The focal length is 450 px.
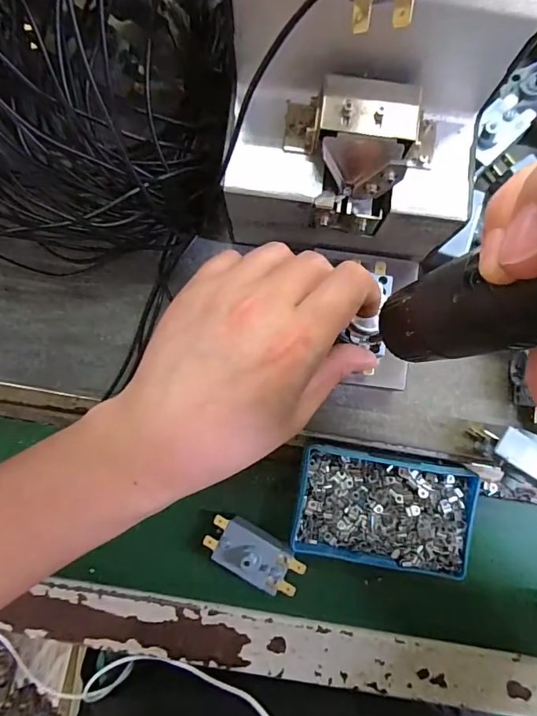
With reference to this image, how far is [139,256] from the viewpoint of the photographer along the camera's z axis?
30.6cm

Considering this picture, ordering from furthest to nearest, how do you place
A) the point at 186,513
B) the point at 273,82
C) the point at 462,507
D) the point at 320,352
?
the point at 186,513, the point at 462,507, the point at 273,82, the point at 320,352

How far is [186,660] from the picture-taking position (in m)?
0.31

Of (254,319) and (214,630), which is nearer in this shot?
(254,319)

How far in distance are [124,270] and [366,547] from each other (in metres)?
0.25

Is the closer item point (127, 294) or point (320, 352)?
point (320, 352)

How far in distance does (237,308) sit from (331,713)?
10.81 inches

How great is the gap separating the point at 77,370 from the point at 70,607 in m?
0.16

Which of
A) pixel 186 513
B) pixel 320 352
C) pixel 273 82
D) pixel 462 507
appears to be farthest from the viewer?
pixel 186 513

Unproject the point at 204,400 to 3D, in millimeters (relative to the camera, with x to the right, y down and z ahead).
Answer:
(-26, 17, 186)

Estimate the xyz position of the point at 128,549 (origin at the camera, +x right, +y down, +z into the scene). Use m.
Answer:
(-0.098, 0.134, 0.322)

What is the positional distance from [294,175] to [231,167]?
0.104 ft

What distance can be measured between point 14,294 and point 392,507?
0.945 feet

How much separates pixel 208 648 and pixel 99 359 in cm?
20.6

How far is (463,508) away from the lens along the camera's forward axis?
29.4 centimetres

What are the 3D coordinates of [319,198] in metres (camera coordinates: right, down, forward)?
(0.026, -0.081, 0.223)

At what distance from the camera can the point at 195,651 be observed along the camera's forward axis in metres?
0.31

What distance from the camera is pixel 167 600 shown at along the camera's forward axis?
0.31 metres

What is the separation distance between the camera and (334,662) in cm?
30.7

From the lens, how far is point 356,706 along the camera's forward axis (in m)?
0.30

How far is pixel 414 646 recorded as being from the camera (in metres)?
0.31

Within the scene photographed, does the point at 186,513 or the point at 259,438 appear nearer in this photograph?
the point at 259,438

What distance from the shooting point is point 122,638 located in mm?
308
